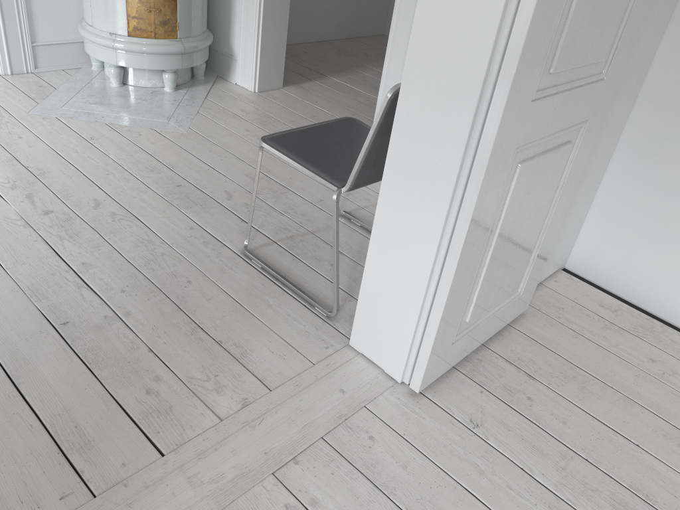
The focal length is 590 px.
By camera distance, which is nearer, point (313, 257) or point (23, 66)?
point (313, 257)

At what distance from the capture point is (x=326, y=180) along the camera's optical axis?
1.85 m

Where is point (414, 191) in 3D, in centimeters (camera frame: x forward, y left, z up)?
(150, -19, 16)

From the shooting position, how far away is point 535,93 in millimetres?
1327

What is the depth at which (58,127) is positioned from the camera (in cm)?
291

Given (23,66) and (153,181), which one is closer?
(153,181)

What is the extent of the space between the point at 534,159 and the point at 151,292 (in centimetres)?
127

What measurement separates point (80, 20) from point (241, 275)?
7.90 feet

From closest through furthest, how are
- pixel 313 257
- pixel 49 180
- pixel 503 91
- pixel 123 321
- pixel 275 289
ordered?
pixel 503 91 < pixel 123 321 < pixel 275 289 < pixel 313 257 < pixel 49 180

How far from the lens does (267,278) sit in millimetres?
2121

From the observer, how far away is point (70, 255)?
2065 millimetres

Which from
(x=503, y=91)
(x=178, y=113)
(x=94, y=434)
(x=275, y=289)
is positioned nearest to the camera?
(x=503, y=91)

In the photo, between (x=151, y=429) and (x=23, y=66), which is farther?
(x=23, y=66)

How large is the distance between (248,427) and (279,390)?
0.16 metres

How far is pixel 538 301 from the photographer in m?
2.25

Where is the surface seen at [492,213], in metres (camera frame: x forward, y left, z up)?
(1.47, -0.38, 0.10)

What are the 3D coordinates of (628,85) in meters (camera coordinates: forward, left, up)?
(1.98, -0.97, 0.56)

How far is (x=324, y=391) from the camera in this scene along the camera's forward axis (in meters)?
1.70

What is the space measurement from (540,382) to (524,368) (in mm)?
67

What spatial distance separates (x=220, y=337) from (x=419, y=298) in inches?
25.4

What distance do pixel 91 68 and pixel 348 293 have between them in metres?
2.57

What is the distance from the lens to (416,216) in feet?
5.00

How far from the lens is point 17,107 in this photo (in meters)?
3.04
